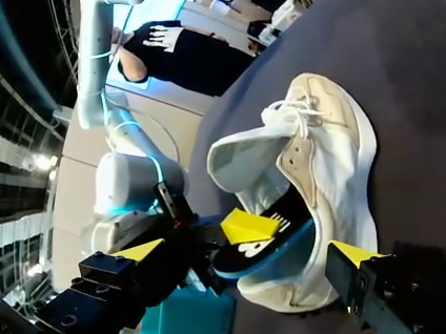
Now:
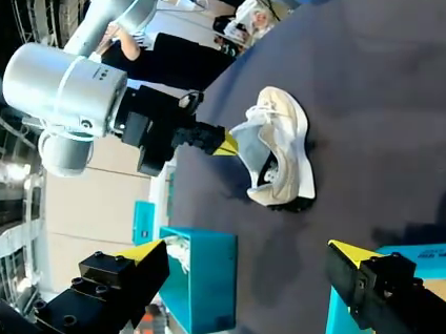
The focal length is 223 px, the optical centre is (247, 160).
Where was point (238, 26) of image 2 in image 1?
[274, 32]
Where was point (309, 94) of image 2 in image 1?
[377, 89]
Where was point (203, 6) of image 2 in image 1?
[238, 10]
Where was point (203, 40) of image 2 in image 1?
[234, 42]
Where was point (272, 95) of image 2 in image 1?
[314, 85]
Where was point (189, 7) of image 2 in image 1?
[224, 11]
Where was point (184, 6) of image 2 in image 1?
[218, 10]
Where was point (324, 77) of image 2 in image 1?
[403, 60]
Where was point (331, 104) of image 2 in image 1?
[423, 108]
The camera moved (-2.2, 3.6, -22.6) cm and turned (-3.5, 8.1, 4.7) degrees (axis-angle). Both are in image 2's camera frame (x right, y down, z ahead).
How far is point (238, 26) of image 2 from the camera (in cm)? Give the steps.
Match in image 1: (274, 32)
Lens distortion: too large to triangulate
Estimated depth ~ 243.6 cm
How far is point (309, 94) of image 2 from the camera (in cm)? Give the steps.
Match in image 1: (377, 89)
Lens distortion: too large to triangulate
Estimated depth ~ 46.7 cm
